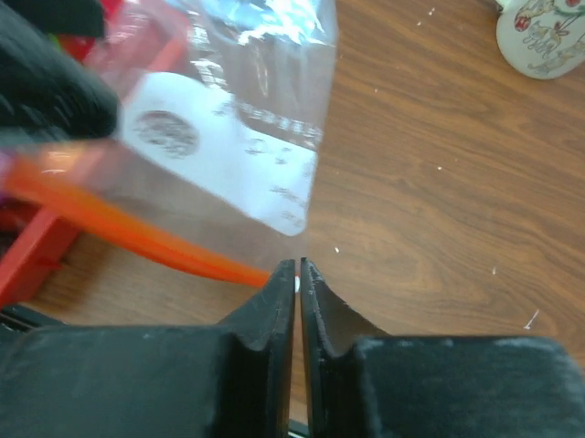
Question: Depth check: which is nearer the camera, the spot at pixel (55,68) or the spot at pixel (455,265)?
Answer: The spot at pixel (55,68)

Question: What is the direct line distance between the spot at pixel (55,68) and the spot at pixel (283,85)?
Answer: Approx. 306 mm

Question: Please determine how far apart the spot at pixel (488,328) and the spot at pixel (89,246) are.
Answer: Approx. 395 mm

